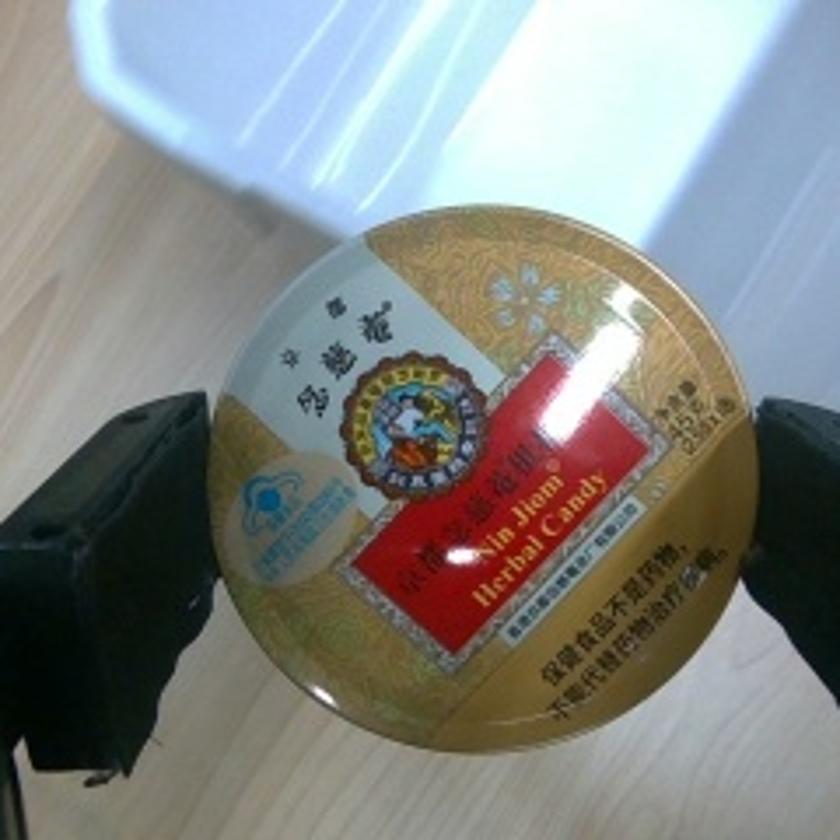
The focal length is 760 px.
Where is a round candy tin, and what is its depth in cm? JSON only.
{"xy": [484, 456], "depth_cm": 8.7}
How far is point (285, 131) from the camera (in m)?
0.264
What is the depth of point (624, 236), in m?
0.265
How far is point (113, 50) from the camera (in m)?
0.149
